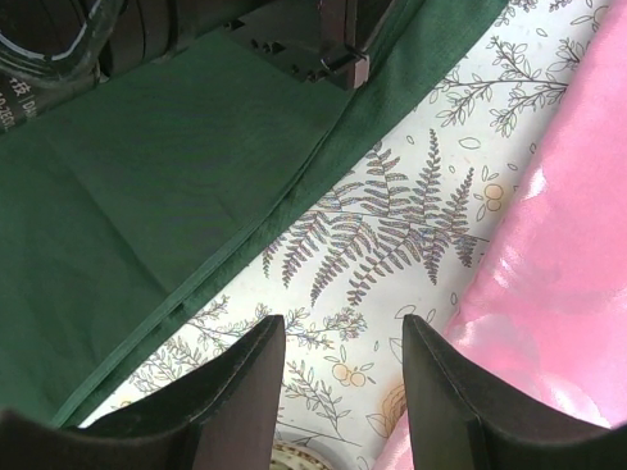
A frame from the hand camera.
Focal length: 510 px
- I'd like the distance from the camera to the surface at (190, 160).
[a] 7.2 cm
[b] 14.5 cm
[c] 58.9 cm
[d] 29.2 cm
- d
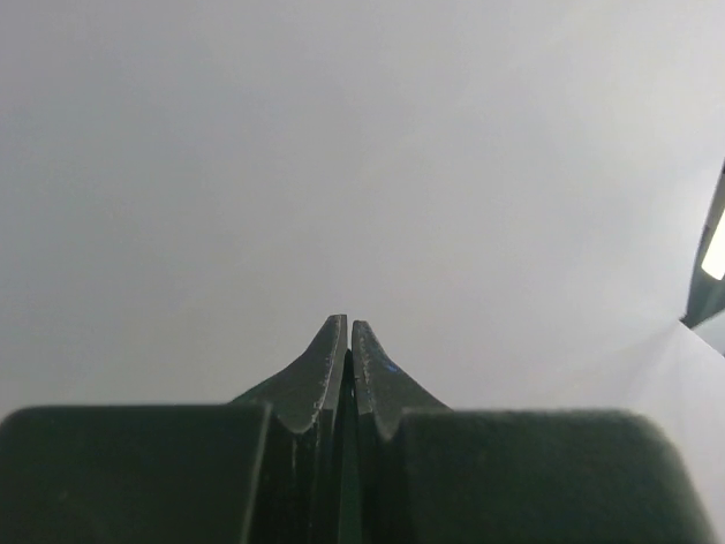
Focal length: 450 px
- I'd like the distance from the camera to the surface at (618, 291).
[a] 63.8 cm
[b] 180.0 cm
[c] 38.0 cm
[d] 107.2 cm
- a
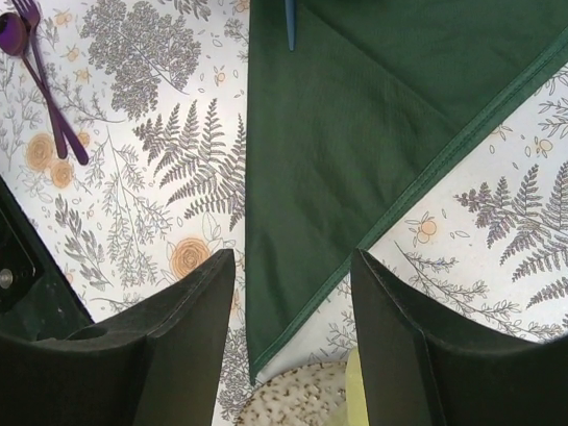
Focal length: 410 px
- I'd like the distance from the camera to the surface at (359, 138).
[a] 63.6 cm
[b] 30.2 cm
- b
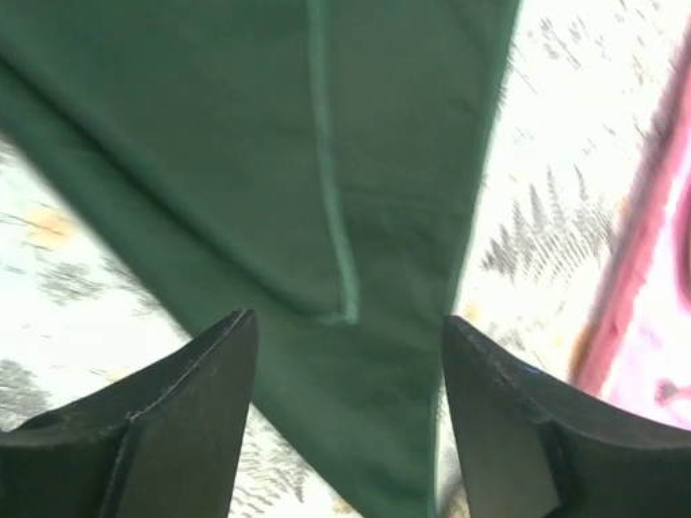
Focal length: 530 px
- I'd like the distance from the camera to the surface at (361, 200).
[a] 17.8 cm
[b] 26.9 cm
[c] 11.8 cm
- b
